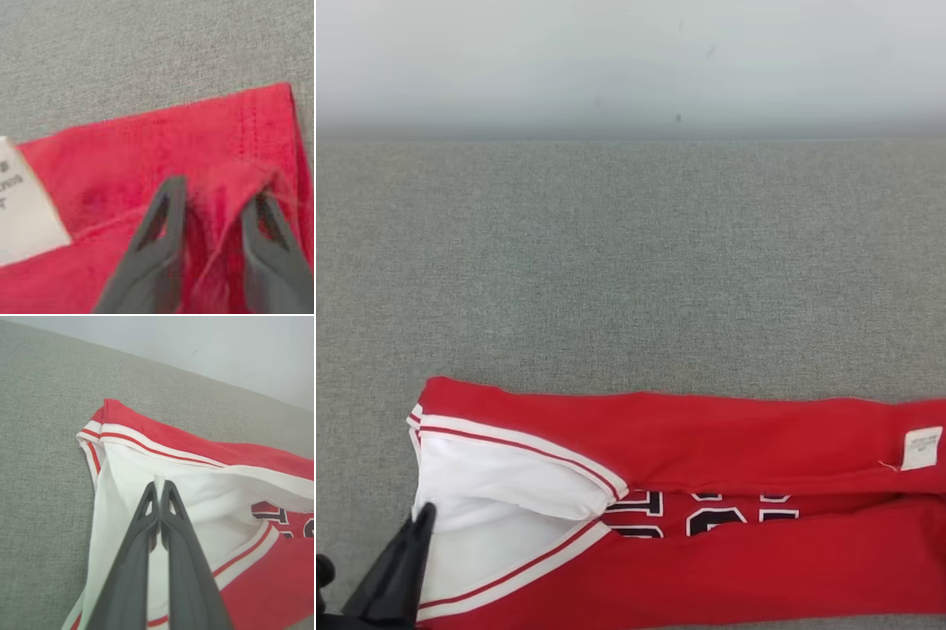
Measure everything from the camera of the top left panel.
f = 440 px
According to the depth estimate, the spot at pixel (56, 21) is 291 mm from the camera.
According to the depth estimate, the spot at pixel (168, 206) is 102 mm from the camera.
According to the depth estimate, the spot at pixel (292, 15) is 189 mm from the camera.
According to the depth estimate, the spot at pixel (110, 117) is 206 mm from the camera.
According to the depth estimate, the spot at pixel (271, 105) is 153 mm from the camera.
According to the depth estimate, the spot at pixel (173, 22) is 228 mm from the camera.
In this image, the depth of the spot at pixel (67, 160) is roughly 174 mm.
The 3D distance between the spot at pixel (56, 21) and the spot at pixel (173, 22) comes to 97 mm.
